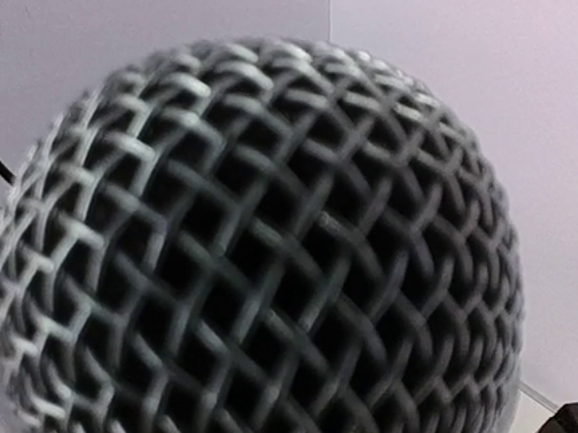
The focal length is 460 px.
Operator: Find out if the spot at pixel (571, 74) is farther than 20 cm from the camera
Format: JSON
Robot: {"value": true}
